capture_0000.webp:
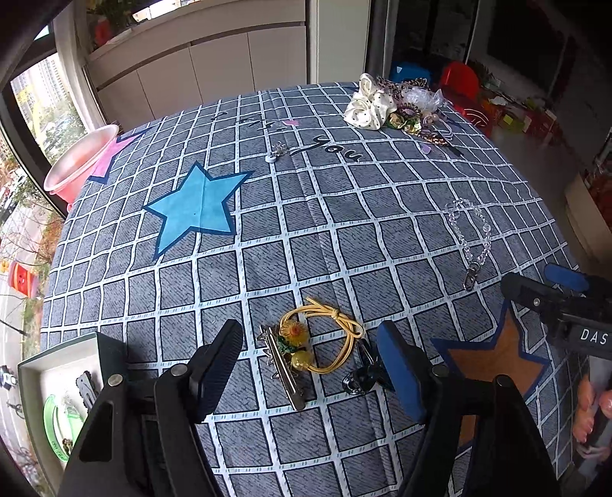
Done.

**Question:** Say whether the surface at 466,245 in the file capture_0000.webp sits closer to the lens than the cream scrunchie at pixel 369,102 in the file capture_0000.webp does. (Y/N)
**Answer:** Y.

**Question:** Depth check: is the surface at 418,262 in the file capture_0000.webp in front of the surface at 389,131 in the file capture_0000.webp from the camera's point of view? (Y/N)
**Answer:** Y.

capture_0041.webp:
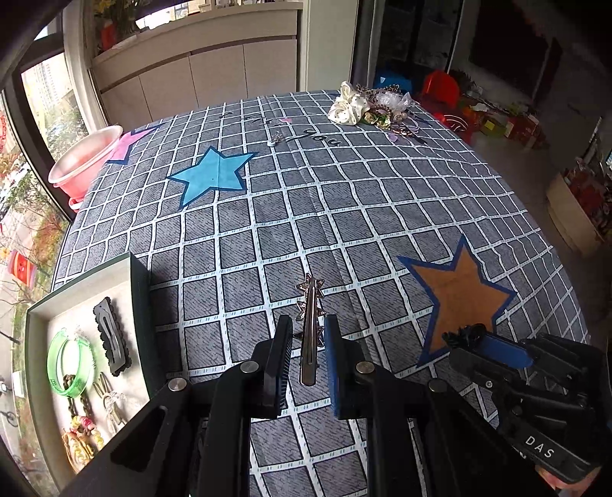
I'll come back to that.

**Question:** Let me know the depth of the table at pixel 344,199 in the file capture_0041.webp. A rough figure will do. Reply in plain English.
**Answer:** Depth: 26 centimeters.

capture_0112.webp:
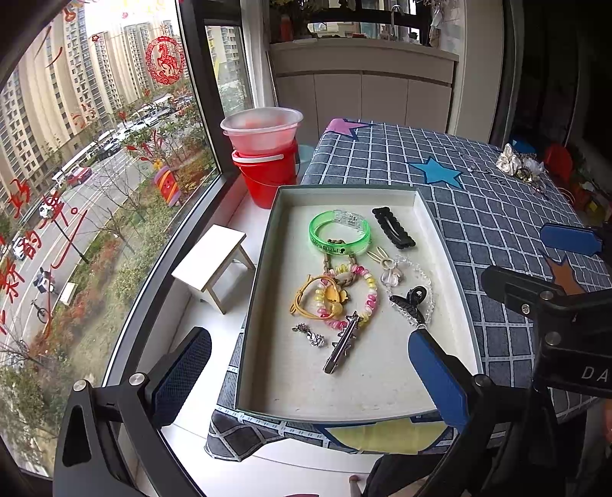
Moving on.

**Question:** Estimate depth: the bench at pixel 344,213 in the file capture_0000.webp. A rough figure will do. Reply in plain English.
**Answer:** Somewhere near 20 centimeters.

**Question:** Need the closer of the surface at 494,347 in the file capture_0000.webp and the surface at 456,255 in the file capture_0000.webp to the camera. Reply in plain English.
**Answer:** The surface at 494,347 in the file capture_0000.webp is in front.

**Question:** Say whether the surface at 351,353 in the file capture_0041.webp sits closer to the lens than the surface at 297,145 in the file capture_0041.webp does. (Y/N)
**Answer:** Y.

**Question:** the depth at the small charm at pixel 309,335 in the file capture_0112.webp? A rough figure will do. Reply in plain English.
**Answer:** I'd say 22 centimeters.

